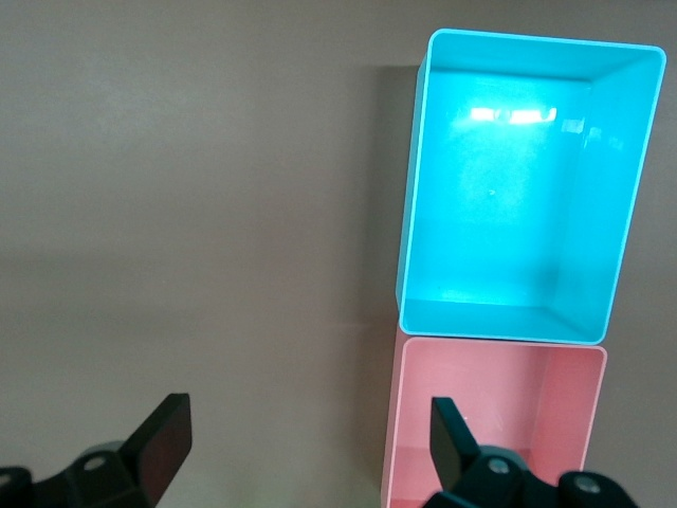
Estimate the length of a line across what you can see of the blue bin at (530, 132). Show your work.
Real size ≈ 32.4 cm
Opposite edges: (514, 339), (544, 38)
Size in pixels = √((544 - 514)² + (339 - 38)²) = 302 px
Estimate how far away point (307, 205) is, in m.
0.53
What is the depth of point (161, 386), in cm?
58.0
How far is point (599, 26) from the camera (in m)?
0.49
